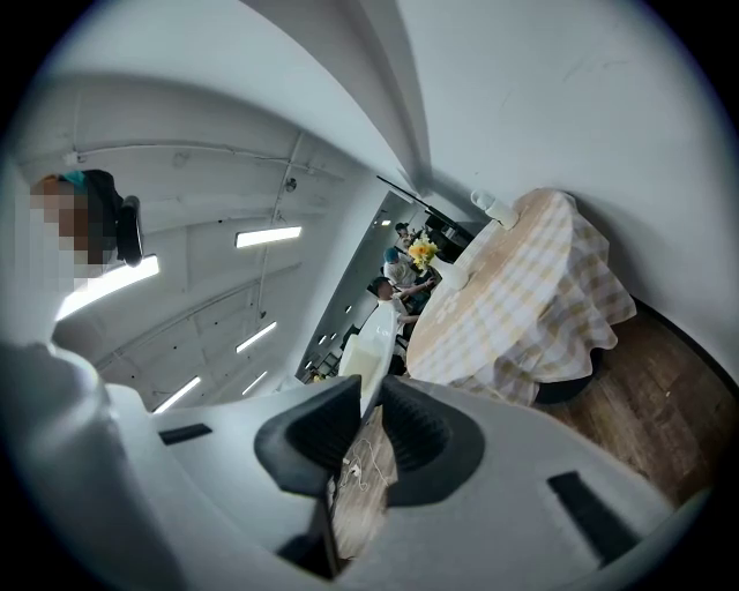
**Please determine whether point (342, 147) is closer to the camera than point (358, 140).**
No

**I'd like to know which is nearer the camera: point (288, 363) or point (489, 381). Answer in a sentence.**
Measured from the camera, the closer of point (288, 363) and point (489, 381) is point (489, 381).

**Is point (359, 174) at less than 4m from the camera?**
Yes

**How far is point (225, 299) from me, looking through this camera? Report lengths in meters. Answer in a sentence.**
In camera coordinates, point (225, 299) has a depth of 2.37m.

**dist point (266, 157) to point (288, 363)? Report lengths in meters. Answer in a sentence.**
Measured in 3D, the distance from point (266, 157) to point (288, 363) is 4.67m.

**I need the actual distance from point (225, 299) to point (358, 140), not the on-screen one. Report lengths in meters. Answer in a sentence.**
The distance from point (225, 299) to point (358, 140) is 2.94m.

**In the actual world, point (489, 381) is how far from point (359, 174)? Report lengths in meters. Answer in a sentence.**
A straight line from point (489, 381) to point (359, 174) would be 3.26m long.

**please estimate depth for point (266, 157)
Report lengths in meters. Answer in a sentence.**
The z-distance from the camera to point (266, 157) is 1.37m.

